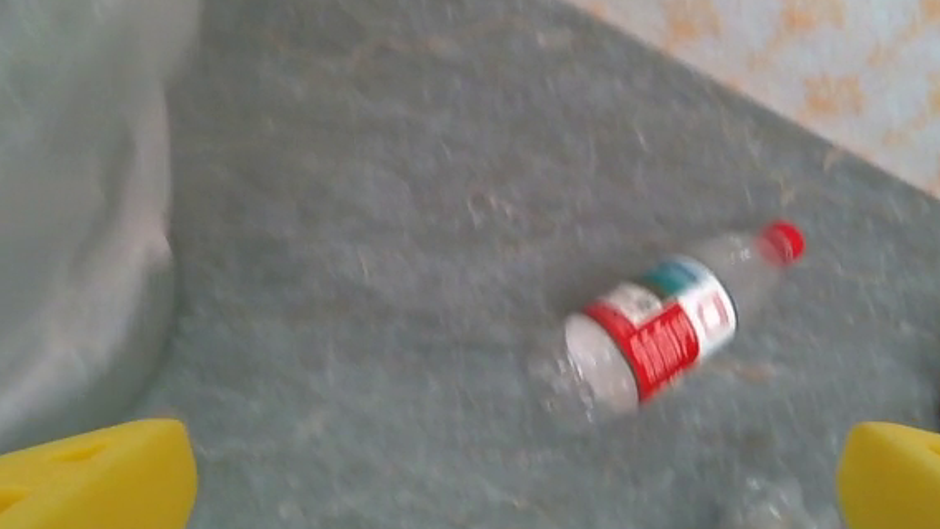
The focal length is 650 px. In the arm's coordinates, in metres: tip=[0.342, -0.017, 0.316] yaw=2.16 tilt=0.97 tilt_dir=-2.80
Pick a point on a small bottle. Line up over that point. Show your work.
Small bottle: at (641, 334)
Going straight down, the gripper lands at: (337, 521)
Error right in the image ≈ 0.160 m
Error up in the image ≈ 0.099 m
Image right, in the arm's axes = (cos(yaw), sin(yaw)) = (cos(2.16), sin(2.16)) = (-0.556, 0.831)
Image up, in the arm's axes = (-sin(yaw), cos(yaw)) = (-0.831, -0.556)
Move = error right × image right + error up × image up = 0.160 × (-0.556, 0.831) + 0.099 × (-0.831, -0.556) = (-0.171, 0.078) m
Goal = tip + move = (0.342, -0.017) + (-0.171, 0.078) = (0.171, 0.061) m
Distance to move = √((-0.171)² + 0.078²) = 0.188 m
Already lined up (within 0.02 m)? 0.188 ≥ 0.02, so no
